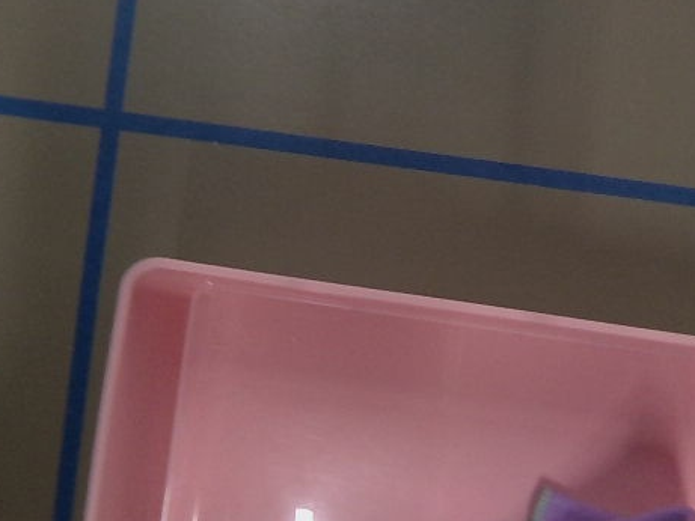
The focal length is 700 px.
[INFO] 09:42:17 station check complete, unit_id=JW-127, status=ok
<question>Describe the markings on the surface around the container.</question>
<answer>The surface has straight stripes that cross each other near the upper left.</answer>
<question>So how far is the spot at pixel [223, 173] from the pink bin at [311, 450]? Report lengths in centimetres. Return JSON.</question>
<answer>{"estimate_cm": 15.8}</answer>
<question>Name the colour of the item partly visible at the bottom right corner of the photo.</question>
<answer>The item at the bottom right is purple.</answer>
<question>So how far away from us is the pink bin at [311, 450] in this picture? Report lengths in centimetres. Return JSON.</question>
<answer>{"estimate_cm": 37.4}</answer>
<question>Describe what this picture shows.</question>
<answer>A pink plastic bin with a purple item partly visible inside it sits on a dull grey-brown surface marked with crossing blue lines.</answer>
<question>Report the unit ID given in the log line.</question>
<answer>The unit ID is JW-127.</answer>
